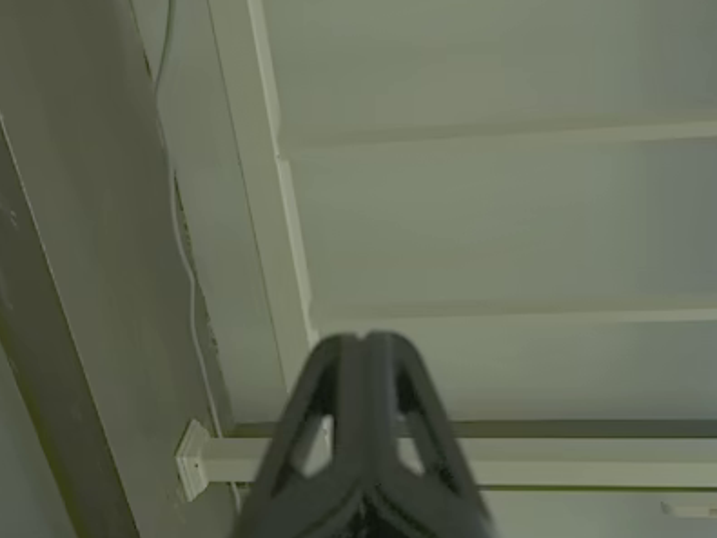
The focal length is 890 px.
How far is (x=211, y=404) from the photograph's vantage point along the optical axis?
1128mm

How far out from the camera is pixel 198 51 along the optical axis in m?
0.969

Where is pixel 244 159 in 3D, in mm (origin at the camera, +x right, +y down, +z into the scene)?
(-106, -103, 829)

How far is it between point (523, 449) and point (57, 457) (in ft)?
1.635

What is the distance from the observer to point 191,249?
1098mm

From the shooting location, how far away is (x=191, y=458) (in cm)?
103.8

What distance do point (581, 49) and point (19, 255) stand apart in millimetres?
582

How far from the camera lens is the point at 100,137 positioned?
2.858ft

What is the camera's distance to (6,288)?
774 millimetres

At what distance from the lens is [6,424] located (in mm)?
801

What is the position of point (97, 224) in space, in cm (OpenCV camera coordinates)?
(-25.2, -4.4, 85.4)

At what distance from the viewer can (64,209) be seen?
790 mm

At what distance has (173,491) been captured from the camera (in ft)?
3.305

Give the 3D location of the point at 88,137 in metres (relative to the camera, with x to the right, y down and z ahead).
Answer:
(-0.256, -0.125, 0.840)
